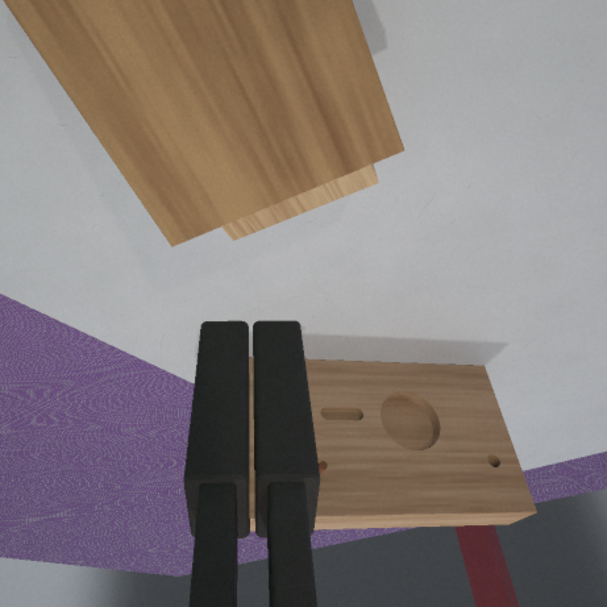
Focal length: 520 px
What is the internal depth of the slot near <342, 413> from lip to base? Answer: 0.008 metres
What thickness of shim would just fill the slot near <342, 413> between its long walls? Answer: 0.009 metres
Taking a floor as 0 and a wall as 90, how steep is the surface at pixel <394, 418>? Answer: 90°
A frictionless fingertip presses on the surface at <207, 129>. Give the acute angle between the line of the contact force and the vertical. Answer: 19°
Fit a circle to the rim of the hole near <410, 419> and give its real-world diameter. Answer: 0.045 metres
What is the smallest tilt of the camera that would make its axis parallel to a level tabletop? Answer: 35°
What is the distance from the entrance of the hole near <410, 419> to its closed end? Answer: 0.011 metres
